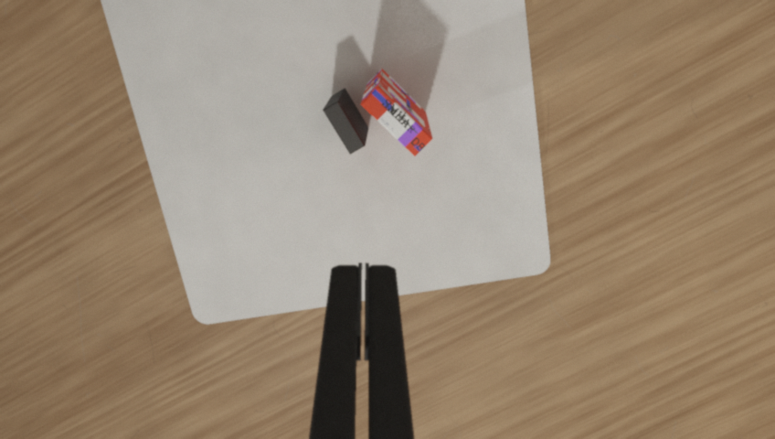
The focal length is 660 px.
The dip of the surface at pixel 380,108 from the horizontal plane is 0 degrees.
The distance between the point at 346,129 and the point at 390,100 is 2.1 inches.
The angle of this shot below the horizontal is 71 degrees.
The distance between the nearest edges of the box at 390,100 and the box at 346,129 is 0.6 inches.
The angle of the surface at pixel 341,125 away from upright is 90 degrees.
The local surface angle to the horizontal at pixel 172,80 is 0 degrees.
